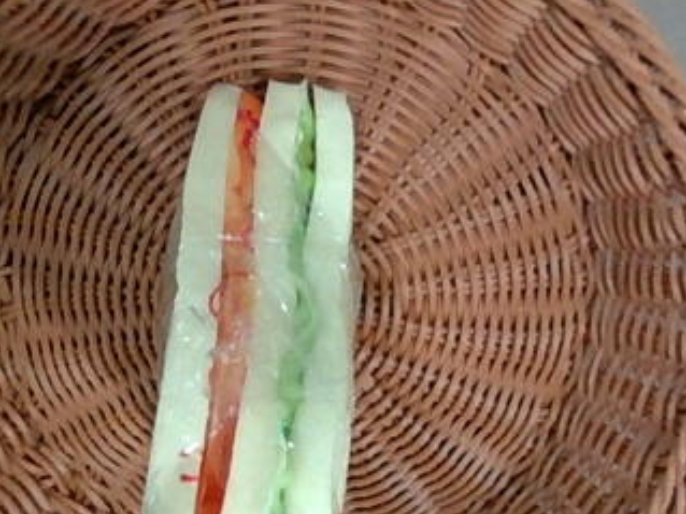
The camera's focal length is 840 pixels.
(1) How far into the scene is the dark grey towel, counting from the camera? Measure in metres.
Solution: no dark grey towel in this image
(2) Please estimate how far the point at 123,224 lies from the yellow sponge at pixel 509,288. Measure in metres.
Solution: no yellow sponge in view
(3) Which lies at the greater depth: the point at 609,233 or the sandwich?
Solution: point at 609,233
